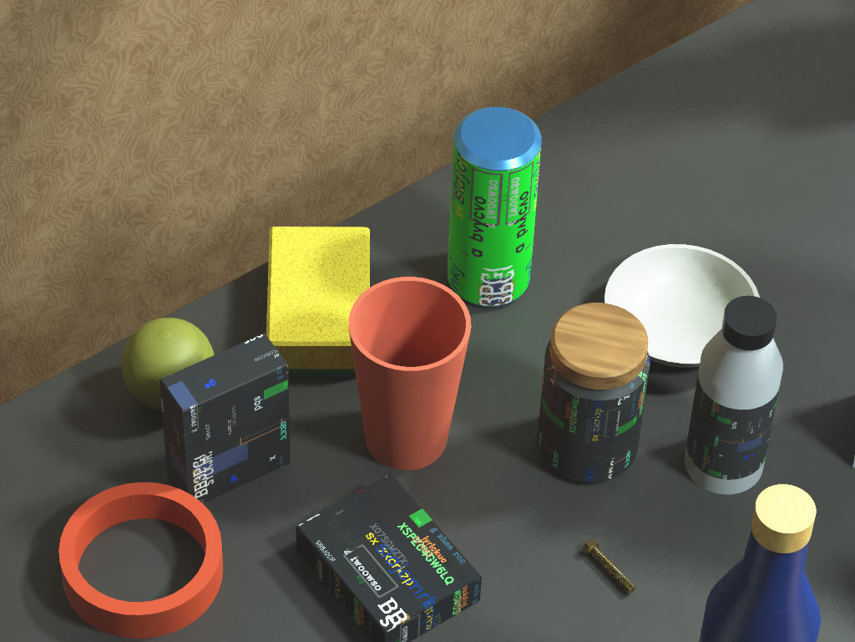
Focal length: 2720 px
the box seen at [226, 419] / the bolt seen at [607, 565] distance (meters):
0.24
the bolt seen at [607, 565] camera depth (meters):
1.59
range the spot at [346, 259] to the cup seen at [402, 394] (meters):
0.16
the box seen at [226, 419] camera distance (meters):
1.57
